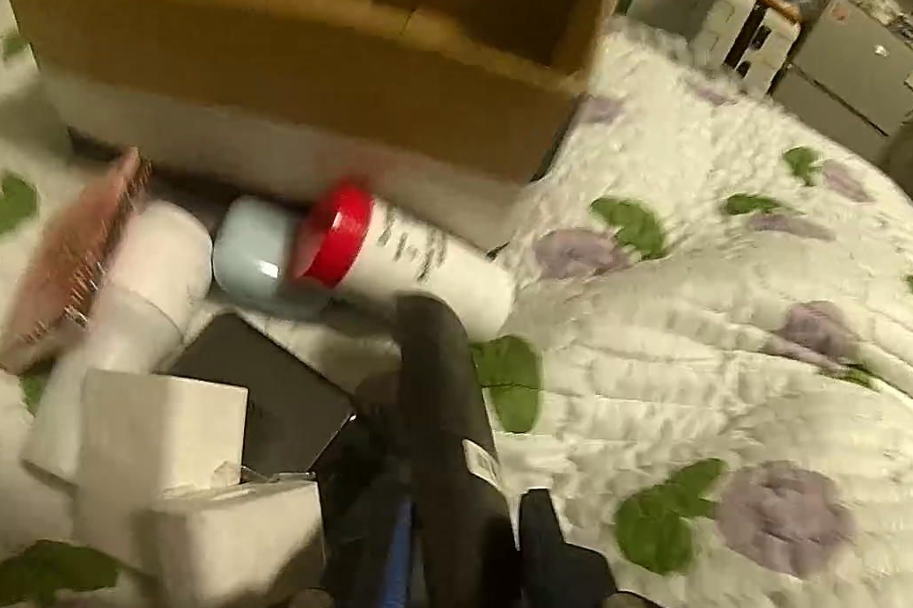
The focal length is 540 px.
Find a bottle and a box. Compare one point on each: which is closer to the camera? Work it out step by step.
Bottle: at (357, 244), depth ≈ 16.3 cm
Box: at (283, 18), depth ≈ 11.8 cm
Compare the depths: 11.8 < 16.3
Closer: box
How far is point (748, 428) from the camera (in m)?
0.17
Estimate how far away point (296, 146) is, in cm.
16.0
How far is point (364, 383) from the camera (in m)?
0.18
